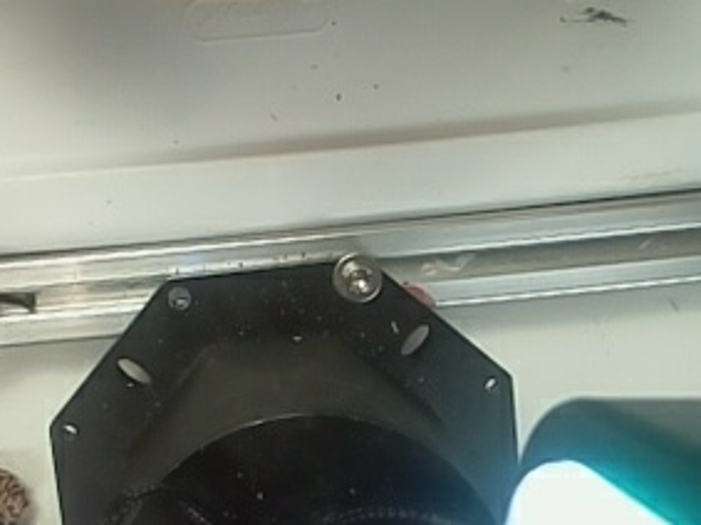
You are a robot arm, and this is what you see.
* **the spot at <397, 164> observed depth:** 285mm
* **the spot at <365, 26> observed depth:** 279mm
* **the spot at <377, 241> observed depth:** 286mm
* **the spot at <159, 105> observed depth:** 271mm
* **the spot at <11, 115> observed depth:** 263mm
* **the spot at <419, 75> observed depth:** 284mm
